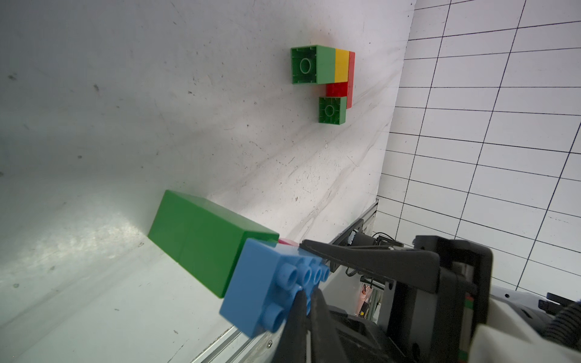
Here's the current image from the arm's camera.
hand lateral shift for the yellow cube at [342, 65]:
5.0 cm right
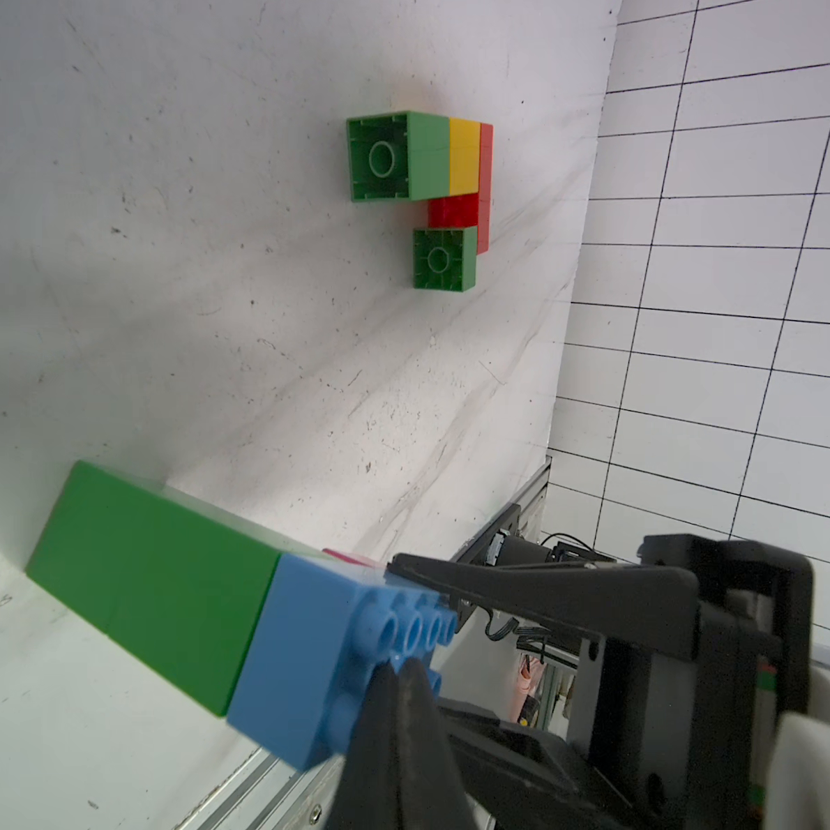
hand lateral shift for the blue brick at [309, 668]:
1.3 cm left
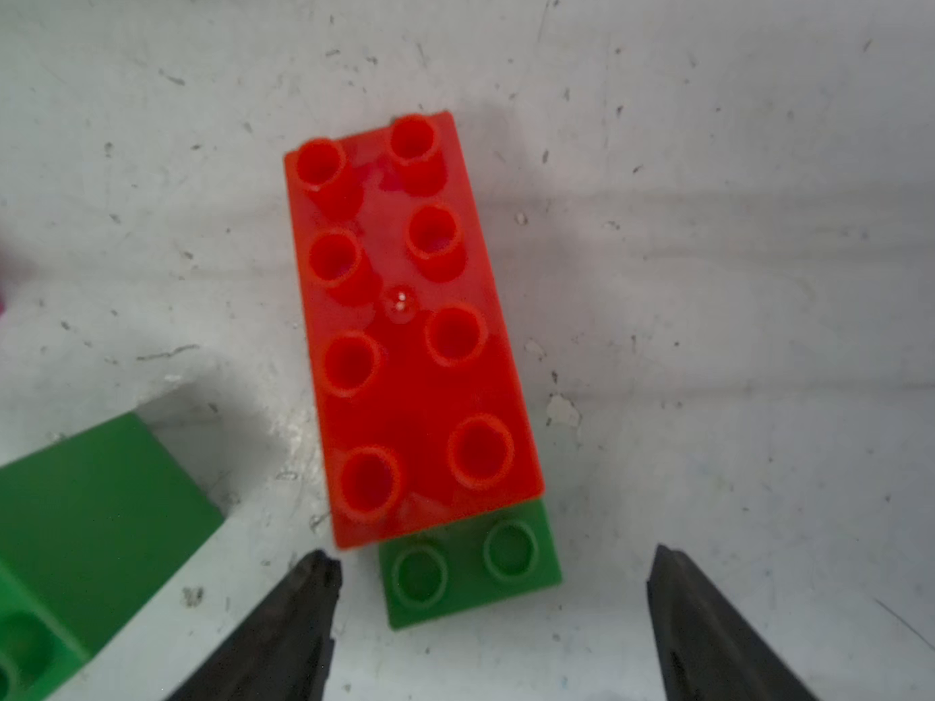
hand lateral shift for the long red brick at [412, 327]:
1.4 cm left
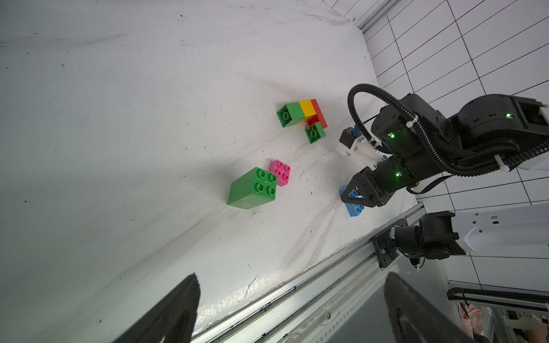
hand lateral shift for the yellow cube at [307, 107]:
4.9 cm right
